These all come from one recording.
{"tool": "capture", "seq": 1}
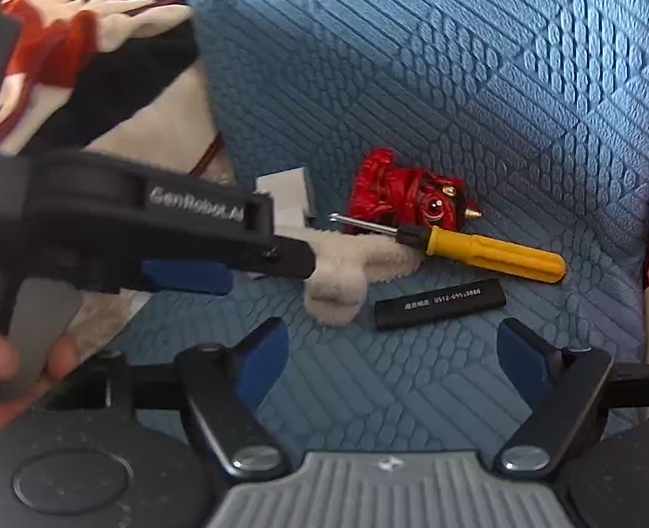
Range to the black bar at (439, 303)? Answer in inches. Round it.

11 in

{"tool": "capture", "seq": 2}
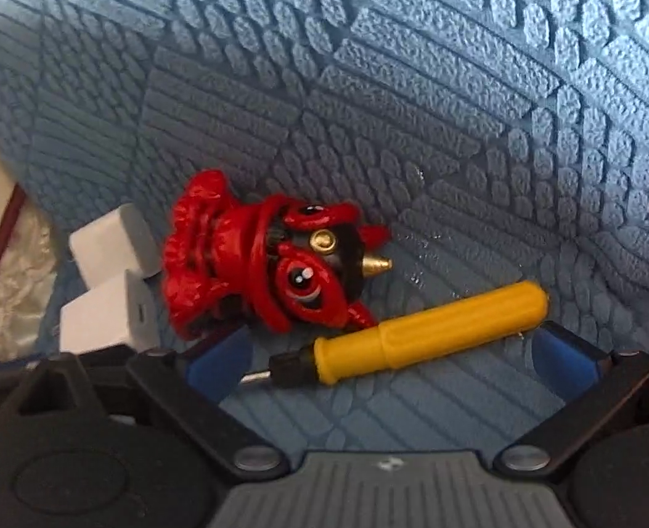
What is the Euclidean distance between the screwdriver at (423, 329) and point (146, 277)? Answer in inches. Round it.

6 in

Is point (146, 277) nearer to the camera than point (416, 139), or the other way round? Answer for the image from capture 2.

Point (416, 139)

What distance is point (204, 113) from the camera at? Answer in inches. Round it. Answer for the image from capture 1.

15 in

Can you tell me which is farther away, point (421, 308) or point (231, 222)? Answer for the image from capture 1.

Point (421, 308)

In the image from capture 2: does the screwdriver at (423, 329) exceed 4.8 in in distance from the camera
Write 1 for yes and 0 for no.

1

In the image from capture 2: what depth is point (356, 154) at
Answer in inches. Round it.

7 in

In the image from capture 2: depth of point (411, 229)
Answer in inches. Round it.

7 in

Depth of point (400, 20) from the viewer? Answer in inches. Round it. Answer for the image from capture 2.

5 in

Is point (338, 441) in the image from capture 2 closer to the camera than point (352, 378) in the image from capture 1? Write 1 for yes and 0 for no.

1

